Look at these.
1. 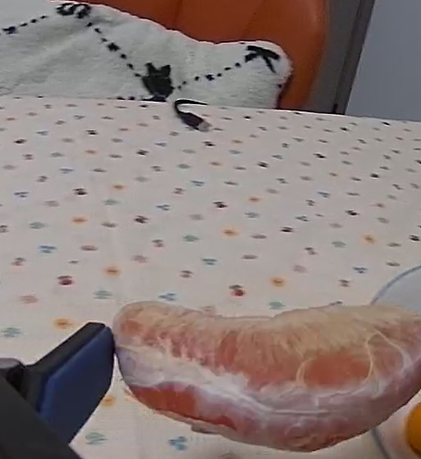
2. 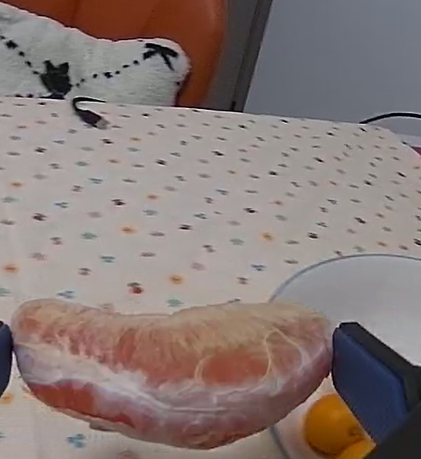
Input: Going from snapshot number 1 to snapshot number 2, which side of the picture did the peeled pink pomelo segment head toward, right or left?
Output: left
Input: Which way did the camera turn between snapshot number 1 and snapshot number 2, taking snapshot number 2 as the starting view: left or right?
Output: left
